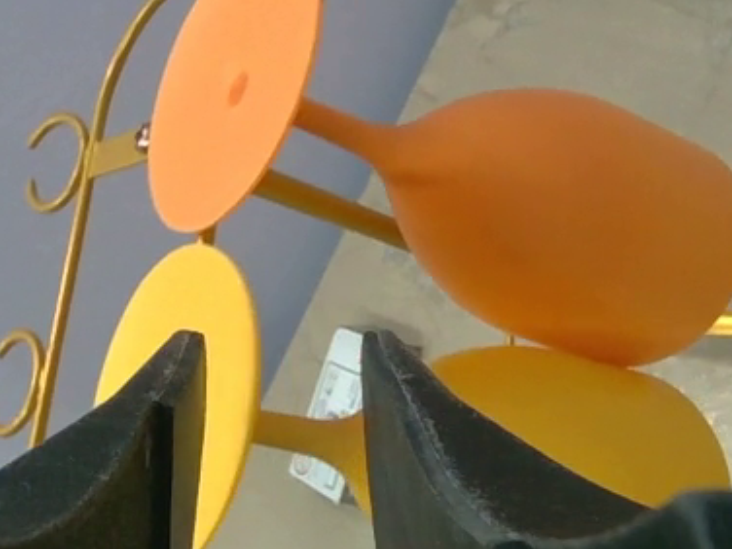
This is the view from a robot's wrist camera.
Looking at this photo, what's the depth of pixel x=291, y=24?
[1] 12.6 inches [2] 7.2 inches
2
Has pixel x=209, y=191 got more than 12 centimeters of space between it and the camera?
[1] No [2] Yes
2
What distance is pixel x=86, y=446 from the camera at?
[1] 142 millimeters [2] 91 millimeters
2
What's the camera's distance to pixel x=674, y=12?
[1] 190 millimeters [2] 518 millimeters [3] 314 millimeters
2
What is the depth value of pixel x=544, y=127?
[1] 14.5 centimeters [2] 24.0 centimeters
2
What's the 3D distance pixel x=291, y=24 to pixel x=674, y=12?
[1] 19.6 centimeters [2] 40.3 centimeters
2
